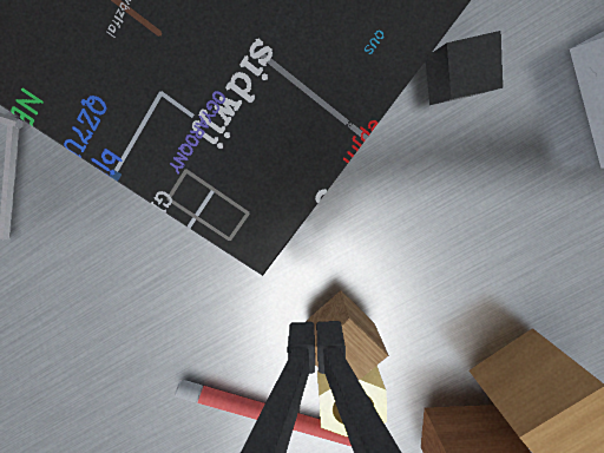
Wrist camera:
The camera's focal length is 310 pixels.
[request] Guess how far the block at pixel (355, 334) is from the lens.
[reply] approximately 0.155 metres
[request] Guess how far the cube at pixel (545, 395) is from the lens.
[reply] approximately 0.159 metres
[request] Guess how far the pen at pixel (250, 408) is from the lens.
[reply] approximately 0.192 metres
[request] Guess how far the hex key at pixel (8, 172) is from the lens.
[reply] approximately 0.156 metres
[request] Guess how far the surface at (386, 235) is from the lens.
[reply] approximately 0.174 metres
